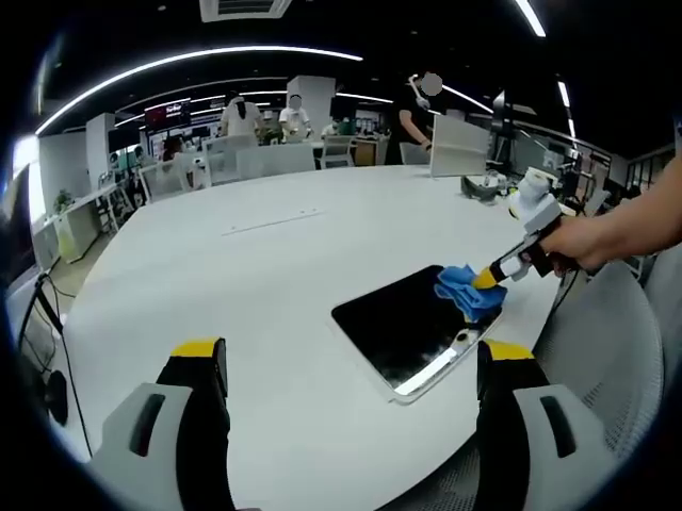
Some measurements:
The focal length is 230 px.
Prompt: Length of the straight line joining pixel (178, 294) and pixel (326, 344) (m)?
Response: Approximately 0.293 metres.

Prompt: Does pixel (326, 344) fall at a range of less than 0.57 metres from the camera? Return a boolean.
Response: True

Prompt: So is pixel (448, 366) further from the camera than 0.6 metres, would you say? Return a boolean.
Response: False

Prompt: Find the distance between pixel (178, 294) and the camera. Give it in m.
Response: Close to 0.322 metres.

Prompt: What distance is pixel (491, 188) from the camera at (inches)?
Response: Roughly 31.1 inches from the viewpoint.

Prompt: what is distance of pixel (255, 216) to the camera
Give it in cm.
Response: Somewhere near 63.1 centimetres.

